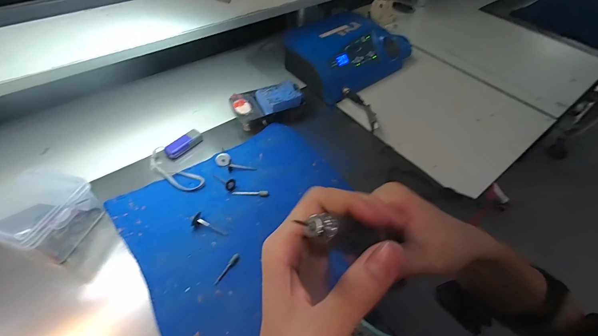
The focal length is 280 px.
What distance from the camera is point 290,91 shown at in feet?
1.688

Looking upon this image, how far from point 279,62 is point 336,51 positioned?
0.153 metres

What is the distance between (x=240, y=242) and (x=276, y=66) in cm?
42.9

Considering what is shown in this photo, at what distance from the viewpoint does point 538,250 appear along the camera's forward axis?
1.512 m

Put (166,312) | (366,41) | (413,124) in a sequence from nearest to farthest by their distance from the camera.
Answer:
(166,312), (366,41), (413,124)

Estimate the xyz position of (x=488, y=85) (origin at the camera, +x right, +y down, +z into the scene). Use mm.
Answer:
(412, -180, 615)

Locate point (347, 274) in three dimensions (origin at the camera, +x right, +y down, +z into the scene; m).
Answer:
(0.024, 0.053, 0.140)

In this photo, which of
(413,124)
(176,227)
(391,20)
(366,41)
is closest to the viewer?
(176,227)

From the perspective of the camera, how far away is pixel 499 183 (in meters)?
1.380

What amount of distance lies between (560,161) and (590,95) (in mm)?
413

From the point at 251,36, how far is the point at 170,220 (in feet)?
1.647

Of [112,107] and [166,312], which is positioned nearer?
[166,312]

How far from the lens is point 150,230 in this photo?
0.364 m

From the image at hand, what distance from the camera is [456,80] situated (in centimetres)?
66.1

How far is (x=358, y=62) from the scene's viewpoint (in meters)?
0.556

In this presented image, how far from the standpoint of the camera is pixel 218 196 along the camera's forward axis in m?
0.401

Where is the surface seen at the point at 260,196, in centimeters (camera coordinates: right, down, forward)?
(-5.6, 4.1, 40.4)

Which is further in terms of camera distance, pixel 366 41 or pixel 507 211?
pixel 507 211

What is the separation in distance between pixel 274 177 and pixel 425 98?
20.39 inches

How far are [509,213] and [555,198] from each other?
196 mm

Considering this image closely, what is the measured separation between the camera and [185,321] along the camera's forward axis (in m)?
0.299

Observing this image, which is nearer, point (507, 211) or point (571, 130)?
point (571, 130)

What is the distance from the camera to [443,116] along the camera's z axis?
72.2cm
